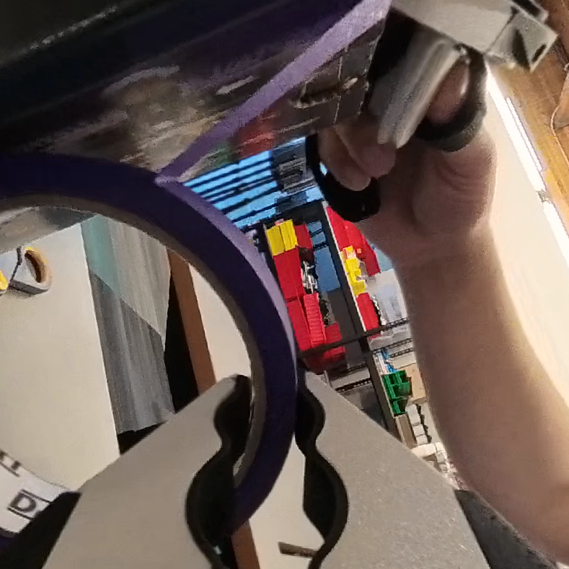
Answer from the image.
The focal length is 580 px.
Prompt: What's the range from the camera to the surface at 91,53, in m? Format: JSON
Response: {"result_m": 0.102}

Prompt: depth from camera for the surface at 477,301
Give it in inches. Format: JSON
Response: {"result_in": 13.7}

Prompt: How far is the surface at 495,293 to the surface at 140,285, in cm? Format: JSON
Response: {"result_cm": 69.2}

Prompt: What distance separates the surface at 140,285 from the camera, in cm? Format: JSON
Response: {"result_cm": 94.6}

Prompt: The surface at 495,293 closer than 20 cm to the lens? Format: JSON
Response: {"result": false}

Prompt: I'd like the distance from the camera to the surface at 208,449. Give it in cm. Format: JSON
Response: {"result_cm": 10.0}

